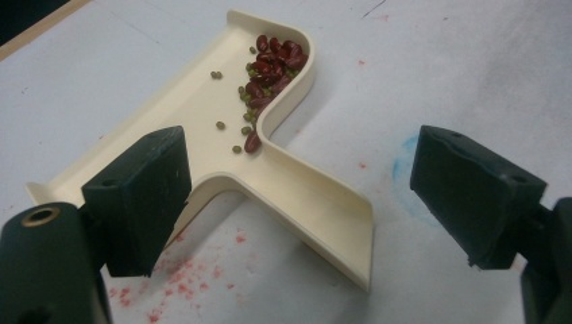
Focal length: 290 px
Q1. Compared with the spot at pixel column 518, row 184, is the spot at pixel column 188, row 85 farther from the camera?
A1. Yes.

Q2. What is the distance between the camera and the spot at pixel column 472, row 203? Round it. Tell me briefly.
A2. The depth is 8cm.

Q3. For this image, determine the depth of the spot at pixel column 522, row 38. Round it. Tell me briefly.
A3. About 16cm.

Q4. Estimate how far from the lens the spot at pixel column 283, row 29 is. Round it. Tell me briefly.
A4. Its depth is about 18cm.

